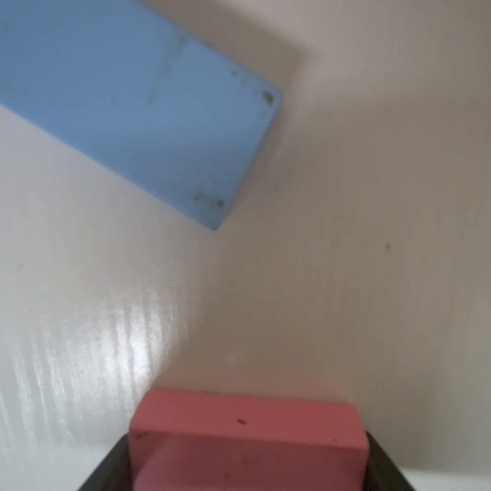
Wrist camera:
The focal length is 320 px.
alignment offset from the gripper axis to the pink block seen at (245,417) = 0.1 cm right; 2.1 cm up.
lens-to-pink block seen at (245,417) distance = 8.2 cm.
